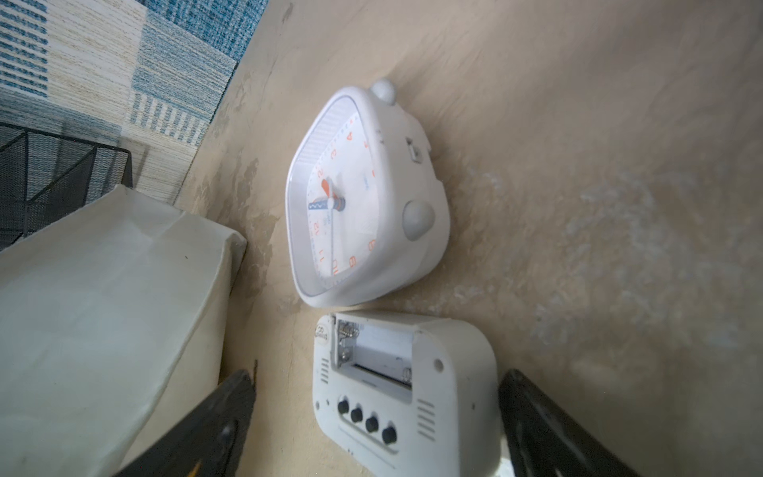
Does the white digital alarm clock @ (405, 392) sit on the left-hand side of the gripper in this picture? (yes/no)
no
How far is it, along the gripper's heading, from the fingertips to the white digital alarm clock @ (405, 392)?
8 millimetres
